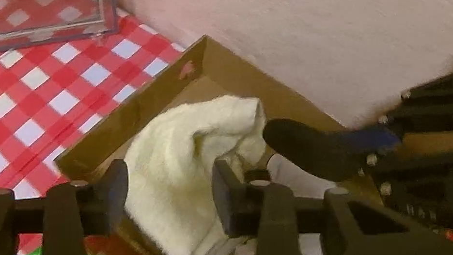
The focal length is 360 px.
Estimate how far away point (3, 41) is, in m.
0.45
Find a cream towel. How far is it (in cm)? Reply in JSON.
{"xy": [171, 157], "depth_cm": 29.3}
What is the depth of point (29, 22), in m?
0.44
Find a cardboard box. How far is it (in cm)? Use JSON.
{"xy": [206, 71], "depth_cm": 43.8}
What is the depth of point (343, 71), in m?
0.34
